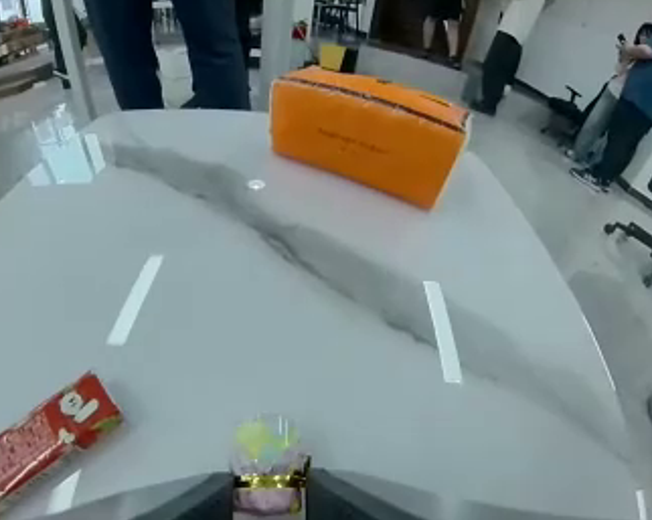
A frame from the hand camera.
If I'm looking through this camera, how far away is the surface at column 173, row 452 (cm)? Approx. 9.6 cm.
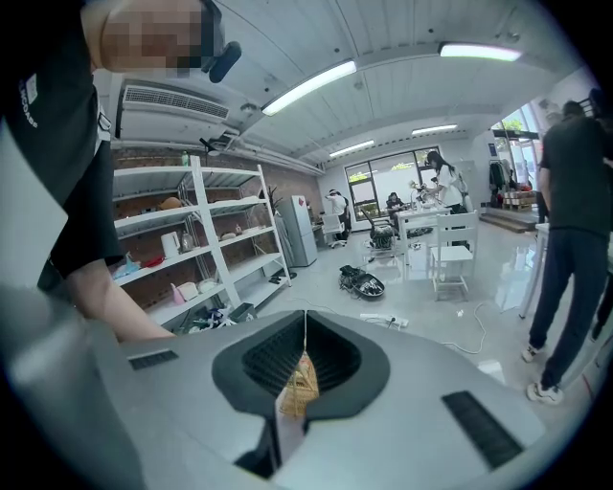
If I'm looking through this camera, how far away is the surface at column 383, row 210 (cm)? Approx. 448.0 cm.
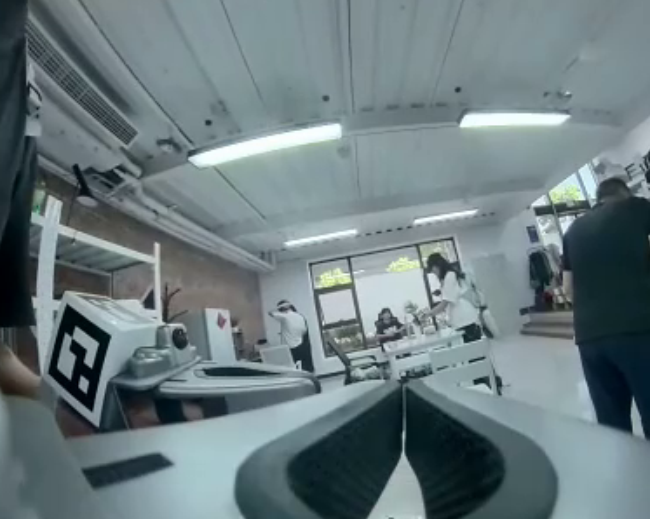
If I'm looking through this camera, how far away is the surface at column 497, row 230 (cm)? Approx. 466.0 cm.
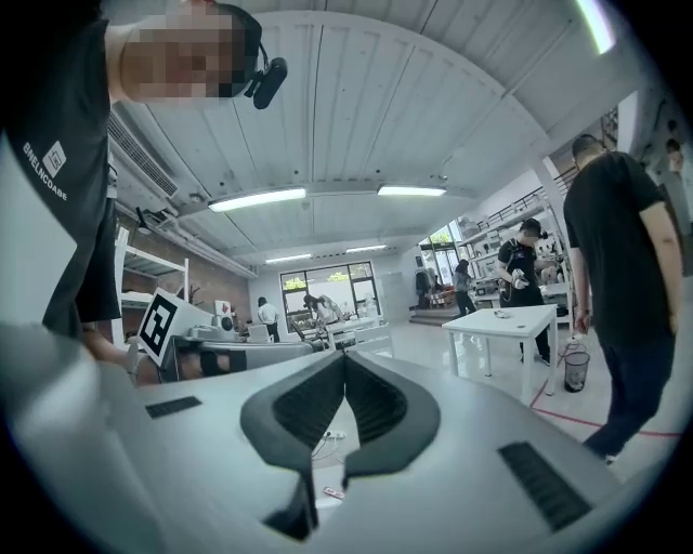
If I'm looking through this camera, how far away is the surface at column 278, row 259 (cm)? Approx. 415.8 cm.
